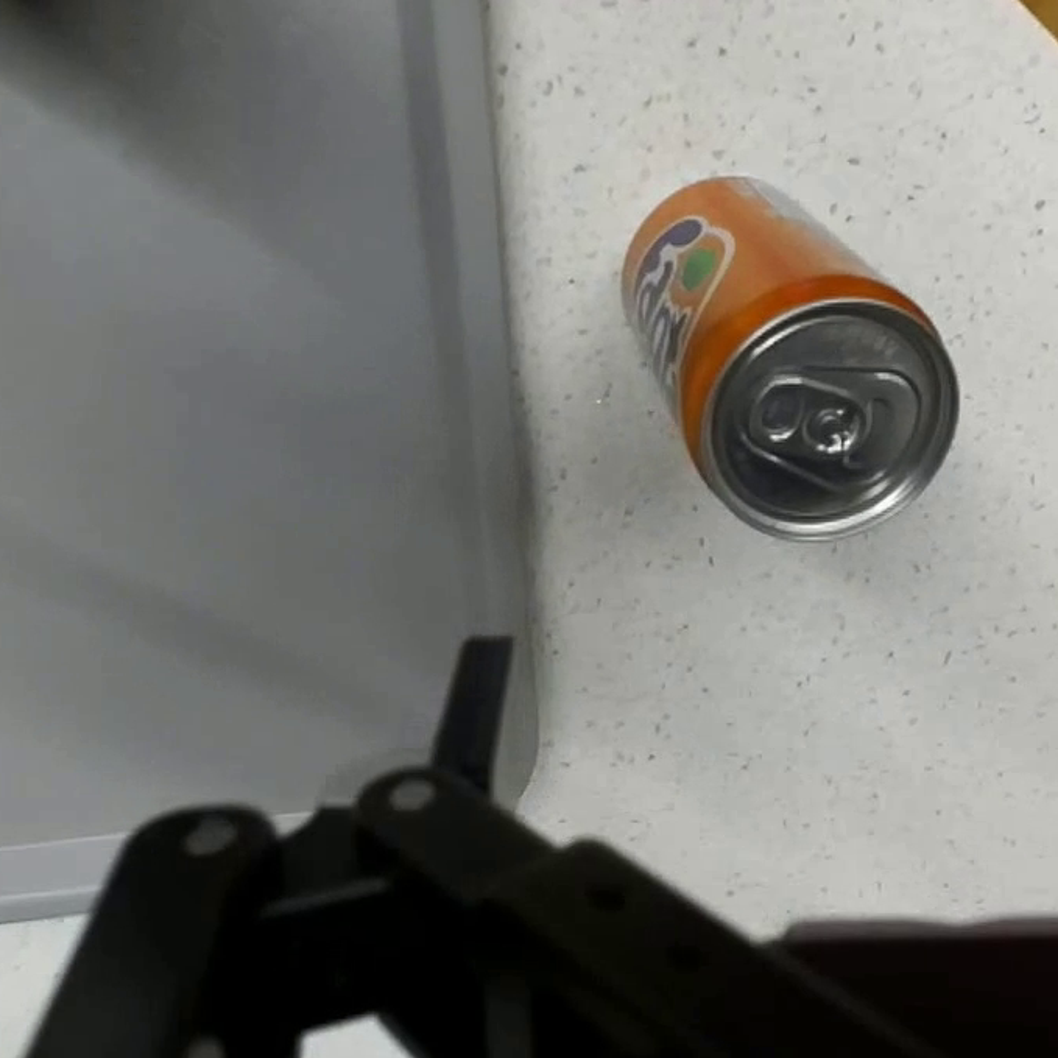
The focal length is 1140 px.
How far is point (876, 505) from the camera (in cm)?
24.3
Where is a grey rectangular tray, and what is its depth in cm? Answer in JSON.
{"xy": [63, 550], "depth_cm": 32.9}
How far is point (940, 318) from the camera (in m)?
0.335
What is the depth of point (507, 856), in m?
0.102
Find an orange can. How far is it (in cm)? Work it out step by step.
Position in the image: (797, 356)
Edges: (670, 407), (904, 296)
Apparent span = sqrt((904 - 670)^2 + (407 - 296)^2) = 259 px
Physical span ≈ 5.1 cm
Distance from the camera = focal length * physical span / apparent span = 1140 * 5.1 / 259 = 22.4 cm
